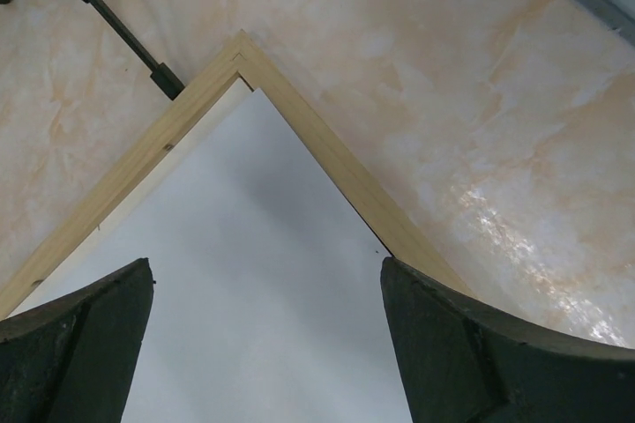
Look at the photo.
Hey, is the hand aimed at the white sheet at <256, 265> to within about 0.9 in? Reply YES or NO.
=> NO.
